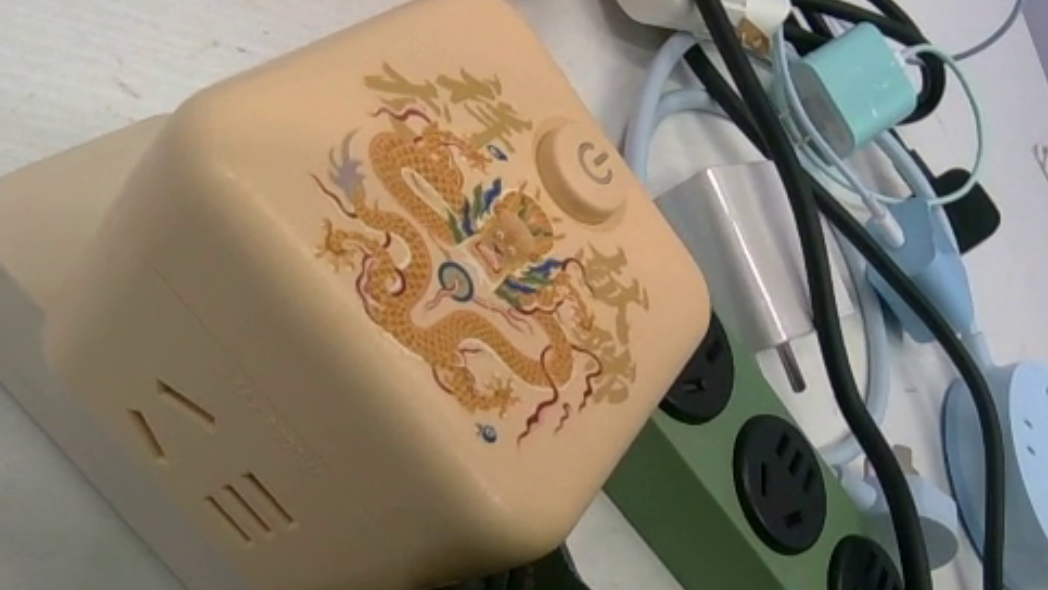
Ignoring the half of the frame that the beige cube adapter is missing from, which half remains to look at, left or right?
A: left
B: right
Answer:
A
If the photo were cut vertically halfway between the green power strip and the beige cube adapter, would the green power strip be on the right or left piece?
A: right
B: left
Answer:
A
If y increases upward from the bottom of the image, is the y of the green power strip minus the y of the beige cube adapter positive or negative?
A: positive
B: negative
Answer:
B
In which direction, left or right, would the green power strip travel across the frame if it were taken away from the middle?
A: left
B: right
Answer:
B
